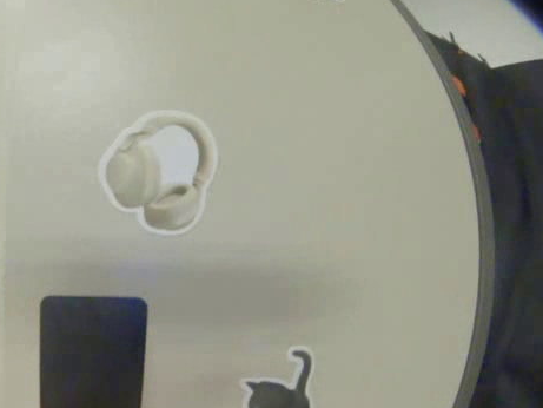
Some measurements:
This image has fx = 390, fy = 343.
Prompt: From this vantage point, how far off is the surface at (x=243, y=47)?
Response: 18.0 centimetres

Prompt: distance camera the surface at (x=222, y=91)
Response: 16.8 centimetres

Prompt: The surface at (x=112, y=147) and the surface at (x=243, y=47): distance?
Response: 9.2 centimetres

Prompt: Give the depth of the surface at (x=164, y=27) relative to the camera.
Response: 16.8 centimetres

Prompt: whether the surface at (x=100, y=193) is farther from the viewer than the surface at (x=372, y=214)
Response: no

